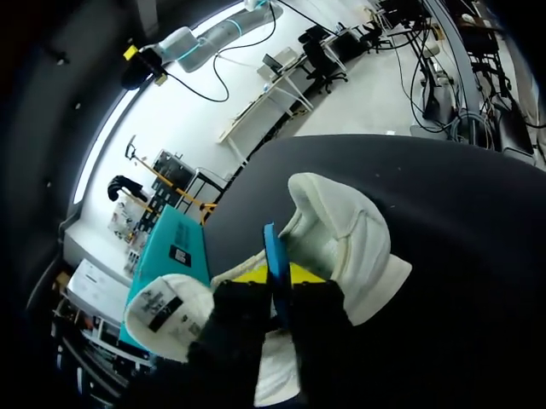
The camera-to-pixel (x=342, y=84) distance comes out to 8.0 feet.
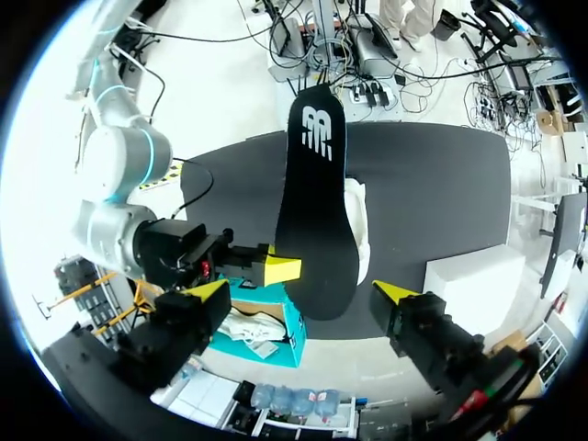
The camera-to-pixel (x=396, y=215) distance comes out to 1.6 feet.
